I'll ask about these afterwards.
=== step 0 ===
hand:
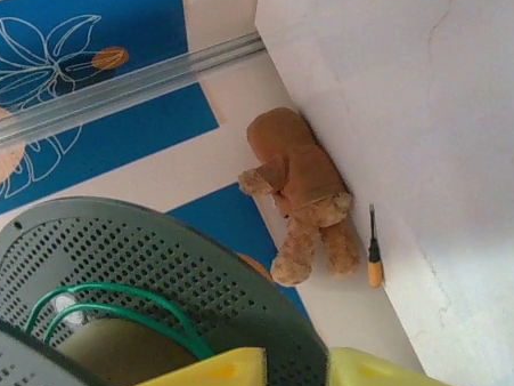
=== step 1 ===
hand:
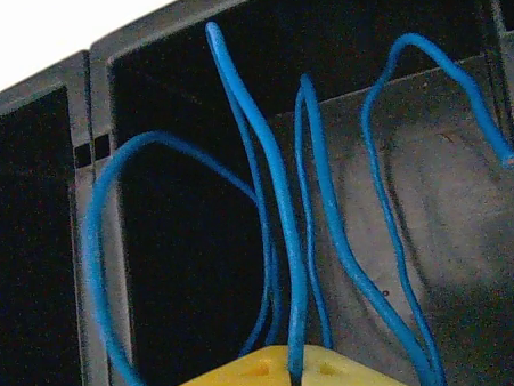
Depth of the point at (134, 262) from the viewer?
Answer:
129 mm from the camera.
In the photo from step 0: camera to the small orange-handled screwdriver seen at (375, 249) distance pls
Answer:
It's 695 mm away.
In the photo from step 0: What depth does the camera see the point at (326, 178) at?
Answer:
709 mm from the camera.
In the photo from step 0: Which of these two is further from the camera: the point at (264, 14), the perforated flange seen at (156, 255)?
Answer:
the point at (264, 14)
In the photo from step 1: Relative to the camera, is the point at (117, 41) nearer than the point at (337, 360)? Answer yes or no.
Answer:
No.
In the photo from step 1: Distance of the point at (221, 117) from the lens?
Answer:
I'd say 177 mm.
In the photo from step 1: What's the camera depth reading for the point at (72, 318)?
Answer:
It's roughly 244 mm from the lens.
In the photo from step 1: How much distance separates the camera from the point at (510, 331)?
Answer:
139 mm, roughly.
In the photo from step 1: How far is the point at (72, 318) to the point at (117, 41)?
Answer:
Roughly 165 mm.
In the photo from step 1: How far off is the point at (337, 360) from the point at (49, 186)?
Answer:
My estimate is 210 mm.
